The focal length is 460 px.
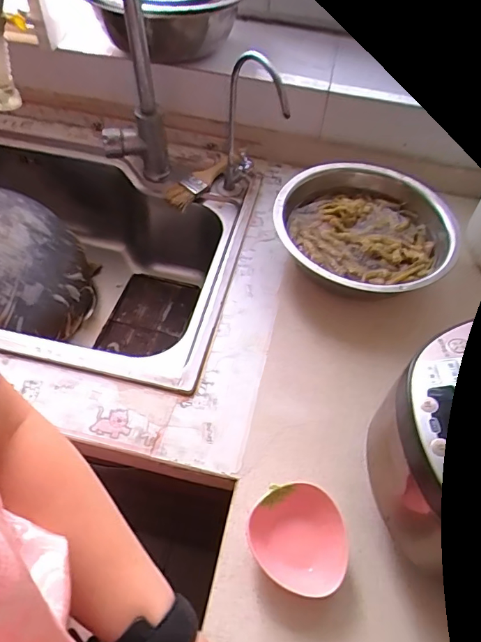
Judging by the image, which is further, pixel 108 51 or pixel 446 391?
pixel 108 51

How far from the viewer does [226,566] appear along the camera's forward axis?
0.445m

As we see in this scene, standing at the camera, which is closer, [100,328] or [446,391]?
[446,391]

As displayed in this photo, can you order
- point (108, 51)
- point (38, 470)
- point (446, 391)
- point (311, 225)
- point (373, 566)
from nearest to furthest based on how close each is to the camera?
point (38, 470) → point (446, 391) → point (373, 566) → point (311, 225) → point (108, 51)

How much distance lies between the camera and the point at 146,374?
559 mm

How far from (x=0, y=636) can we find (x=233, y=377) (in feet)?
1.359

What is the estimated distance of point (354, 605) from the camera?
17.12 inches

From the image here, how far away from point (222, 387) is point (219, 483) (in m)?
0.111

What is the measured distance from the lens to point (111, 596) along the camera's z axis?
0.268m

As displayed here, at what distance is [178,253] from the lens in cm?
91.8

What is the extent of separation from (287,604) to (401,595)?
0.373 ft

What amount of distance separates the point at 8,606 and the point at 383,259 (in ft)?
1.959

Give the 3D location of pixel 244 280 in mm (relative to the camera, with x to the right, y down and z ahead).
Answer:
(6, -58, 667)

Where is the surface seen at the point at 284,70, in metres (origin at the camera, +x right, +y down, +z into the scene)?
(0.096, -0.551, 1.011)

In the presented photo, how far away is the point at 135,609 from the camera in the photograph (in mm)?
270

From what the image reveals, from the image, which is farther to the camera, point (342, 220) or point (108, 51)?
point (108, 51)

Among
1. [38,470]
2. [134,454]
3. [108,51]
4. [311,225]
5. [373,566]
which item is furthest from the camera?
[108,51]

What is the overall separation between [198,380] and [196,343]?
0.052 metres

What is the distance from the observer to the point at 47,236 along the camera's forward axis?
2.475ft

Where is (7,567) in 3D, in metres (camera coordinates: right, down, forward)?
(-0.086, 0.091, 0.169)

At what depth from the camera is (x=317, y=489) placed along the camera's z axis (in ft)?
1.517

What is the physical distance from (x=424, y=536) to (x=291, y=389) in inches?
8.47

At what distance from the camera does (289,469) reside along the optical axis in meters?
0.511
